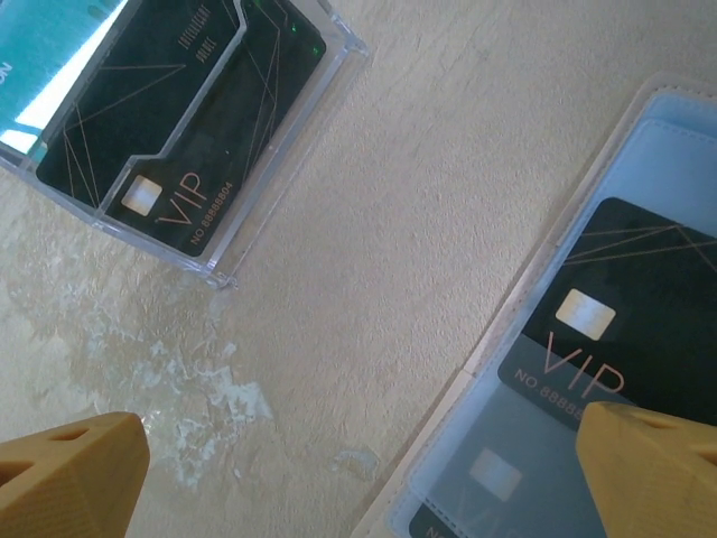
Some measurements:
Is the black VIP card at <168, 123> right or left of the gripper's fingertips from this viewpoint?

Left

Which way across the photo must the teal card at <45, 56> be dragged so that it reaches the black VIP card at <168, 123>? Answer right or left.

Right

